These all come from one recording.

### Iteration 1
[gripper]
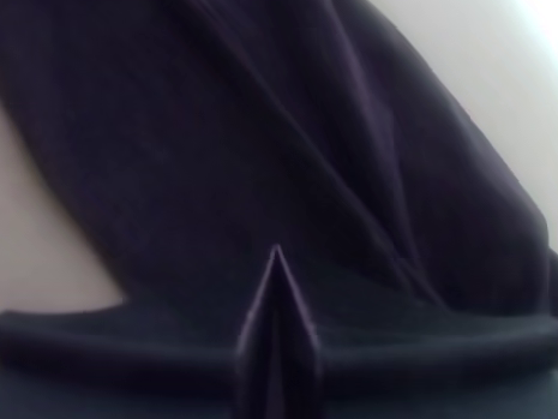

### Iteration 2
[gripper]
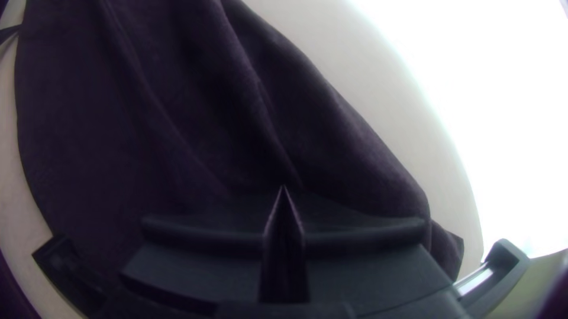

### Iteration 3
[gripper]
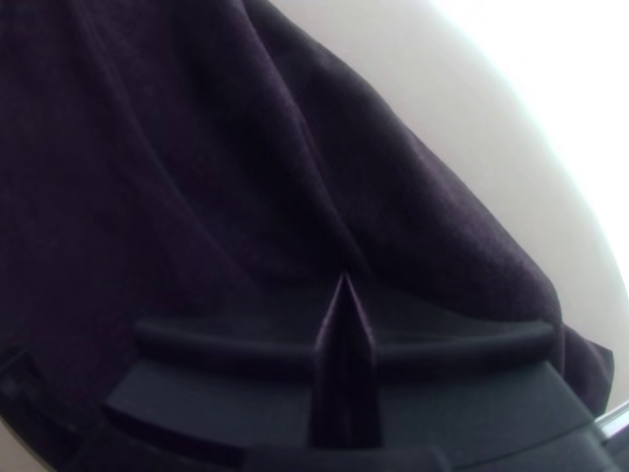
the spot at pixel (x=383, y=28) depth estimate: 11.6cm
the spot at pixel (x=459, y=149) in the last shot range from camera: 11.5cm
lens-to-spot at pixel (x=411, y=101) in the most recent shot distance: 11.3cm
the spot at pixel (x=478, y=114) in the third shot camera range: 12.2cm
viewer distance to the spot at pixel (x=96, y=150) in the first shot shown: 19.8cm
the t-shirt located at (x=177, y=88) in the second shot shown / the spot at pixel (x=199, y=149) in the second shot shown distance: 4.2cm
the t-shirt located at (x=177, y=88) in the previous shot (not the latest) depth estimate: 11.4cm
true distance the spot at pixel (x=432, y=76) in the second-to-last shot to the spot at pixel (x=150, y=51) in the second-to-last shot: 34.4cm
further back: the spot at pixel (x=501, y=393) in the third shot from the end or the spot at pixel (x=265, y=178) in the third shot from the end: the spot at pixel (x=265, y=178) in the third shot from the end
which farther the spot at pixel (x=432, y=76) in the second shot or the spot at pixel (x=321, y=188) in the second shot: the spot at pixel (x=432, y=76) in the second shot
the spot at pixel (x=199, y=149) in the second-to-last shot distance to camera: 11.1cm
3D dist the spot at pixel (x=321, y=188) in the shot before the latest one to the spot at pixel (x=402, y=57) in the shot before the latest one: 20.6cm
